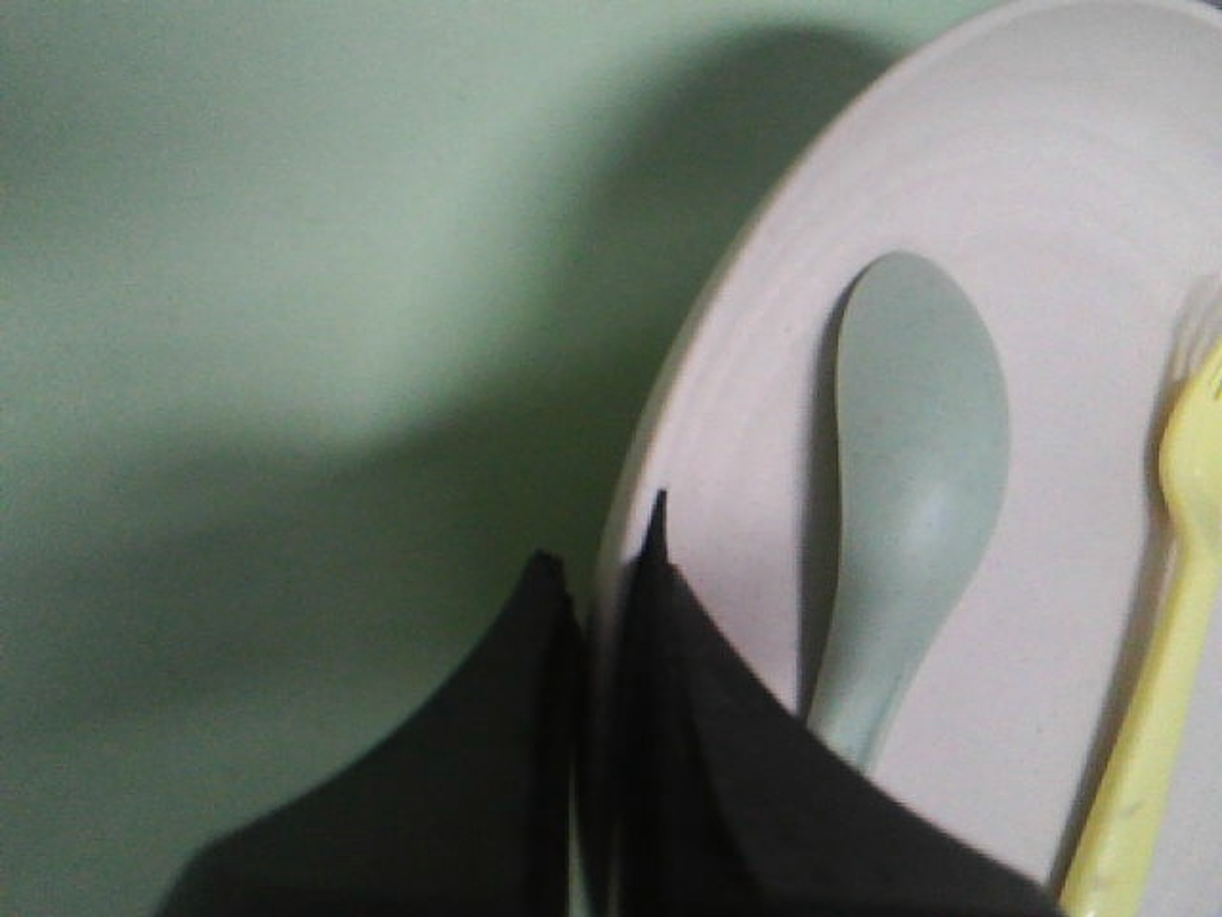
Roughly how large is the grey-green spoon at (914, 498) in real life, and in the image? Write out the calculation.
Actual size ≈ 8.1 cm
Endpoints: (899, 703), (933, 266)
Size in the image = √((933 − 899)² + (703 − 266)²) = 438 px
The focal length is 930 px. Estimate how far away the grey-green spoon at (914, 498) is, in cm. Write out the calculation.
Distance from the camera = focal length × actual size / size in the image = 930 × 8.1 / 438 = 17.2 cm
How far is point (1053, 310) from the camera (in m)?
0.19
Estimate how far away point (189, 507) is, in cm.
13.2
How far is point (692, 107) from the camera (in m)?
0.19
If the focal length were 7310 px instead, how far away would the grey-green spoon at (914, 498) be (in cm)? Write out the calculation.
Distance from the camera = focal length × actual size / size in the image = 7310 × 8.1 / 438 = 135.2 cm
